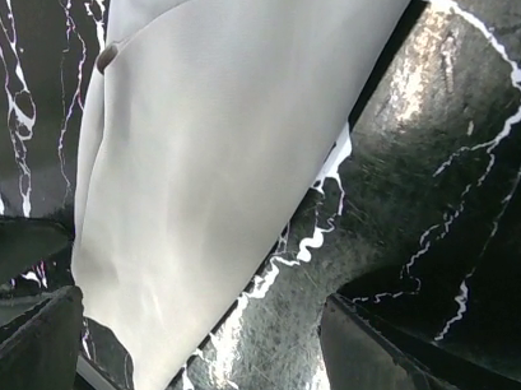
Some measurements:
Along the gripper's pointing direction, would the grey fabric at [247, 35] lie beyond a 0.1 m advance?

No.

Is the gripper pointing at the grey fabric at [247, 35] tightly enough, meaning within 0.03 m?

No.

